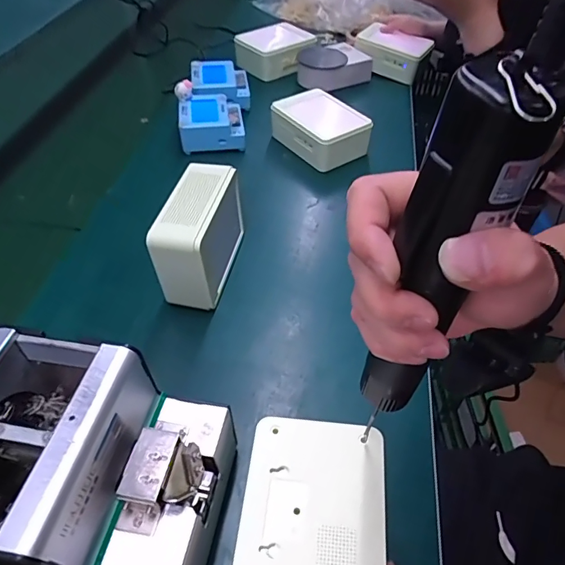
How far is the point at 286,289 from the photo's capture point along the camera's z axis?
52.8 cm

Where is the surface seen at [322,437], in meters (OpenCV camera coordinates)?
(0.032, 0.123, 0.341)

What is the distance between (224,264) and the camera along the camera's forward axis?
0.505 m

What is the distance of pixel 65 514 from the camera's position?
0.235 meters

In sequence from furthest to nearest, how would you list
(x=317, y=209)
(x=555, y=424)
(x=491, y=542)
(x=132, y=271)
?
(x=555, y=424), (x=317, y=209), (x=132, y=271), (x=491, y=542)

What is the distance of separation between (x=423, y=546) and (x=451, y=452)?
0.234m

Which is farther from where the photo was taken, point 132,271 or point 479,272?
point 132,271

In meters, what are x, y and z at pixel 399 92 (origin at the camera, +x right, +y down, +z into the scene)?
(0.232, -0.372, 0.865)

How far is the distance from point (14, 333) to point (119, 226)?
1.092 ft

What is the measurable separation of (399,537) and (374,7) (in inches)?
44.49

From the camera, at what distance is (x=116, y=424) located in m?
0.278

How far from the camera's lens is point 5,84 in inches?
35.18

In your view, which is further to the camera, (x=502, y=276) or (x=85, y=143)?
(x=85, y=143)

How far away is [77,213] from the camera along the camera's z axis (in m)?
0.628

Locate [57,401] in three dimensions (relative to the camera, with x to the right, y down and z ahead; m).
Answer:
(-0.171, 0.092, 0.340)

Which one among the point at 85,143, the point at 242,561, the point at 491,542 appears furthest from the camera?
the point at 85,143

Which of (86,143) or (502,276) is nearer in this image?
(502,276)

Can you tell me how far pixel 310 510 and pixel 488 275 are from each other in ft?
0.772

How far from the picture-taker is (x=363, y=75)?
867mm

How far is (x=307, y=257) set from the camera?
0.561 m

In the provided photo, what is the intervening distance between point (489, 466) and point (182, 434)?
0.388 m

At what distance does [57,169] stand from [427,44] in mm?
728

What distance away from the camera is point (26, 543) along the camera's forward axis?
21.4 centimetres
